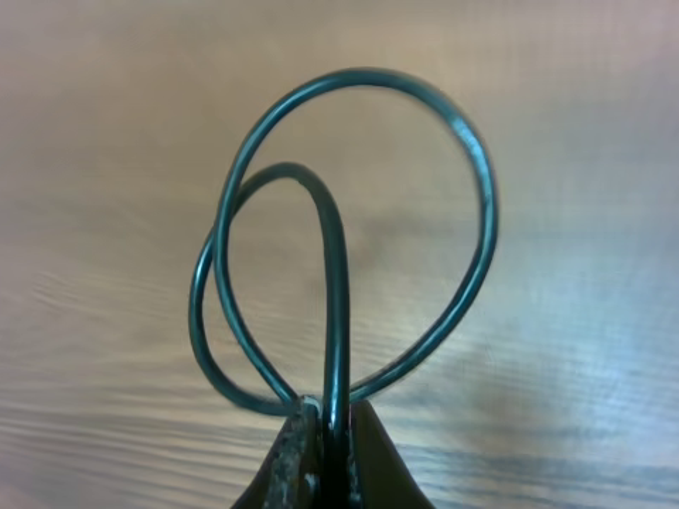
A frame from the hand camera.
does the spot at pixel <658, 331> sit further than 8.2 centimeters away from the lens Yep
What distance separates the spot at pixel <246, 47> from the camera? 33 centimeters
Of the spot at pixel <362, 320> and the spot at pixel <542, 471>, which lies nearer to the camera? The spot at pixel <542, 471>
